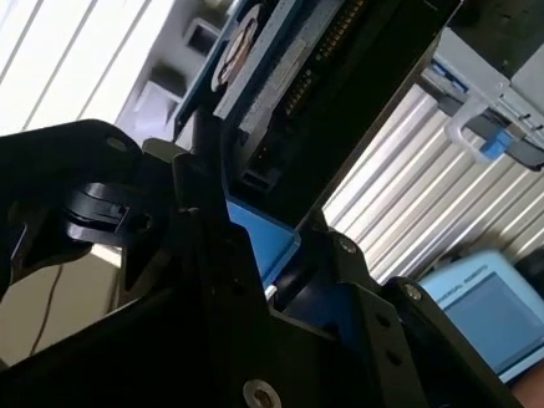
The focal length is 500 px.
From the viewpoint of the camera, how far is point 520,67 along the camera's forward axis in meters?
0.33

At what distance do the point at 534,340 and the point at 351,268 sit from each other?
63.6 centimetres

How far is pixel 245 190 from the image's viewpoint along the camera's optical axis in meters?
0.14

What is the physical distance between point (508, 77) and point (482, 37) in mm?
63

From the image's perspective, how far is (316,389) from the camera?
0.273 ft

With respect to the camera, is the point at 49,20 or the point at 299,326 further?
the point at 49,20

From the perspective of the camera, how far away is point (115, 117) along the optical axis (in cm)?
48.6

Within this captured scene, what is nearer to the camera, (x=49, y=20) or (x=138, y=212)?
(x=138, y=212)

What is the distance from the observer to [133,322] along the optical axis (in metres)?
0.08

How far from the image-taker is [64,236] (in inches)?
3.95

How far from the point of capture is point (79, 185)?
9.7cm

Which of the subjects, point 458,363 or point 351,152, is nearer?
point 458,363

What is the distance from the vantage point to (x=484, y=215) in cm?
59.0

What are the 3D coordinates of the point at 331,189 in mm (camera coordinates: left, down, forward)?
(-16, -4, 140)

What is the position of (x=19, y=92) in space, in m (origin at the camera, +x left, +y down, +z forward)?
(0.251, -0.111, 0.466)

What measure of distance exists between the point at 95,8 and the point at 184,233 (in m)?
0.41

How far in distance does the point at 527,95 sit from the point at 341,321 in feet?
1.00

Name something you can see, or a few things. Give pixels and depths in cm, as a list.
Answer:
- disk (331, 37): 12.7 cm
- blue-edged handheld screen (487, 311): 61.6 cm
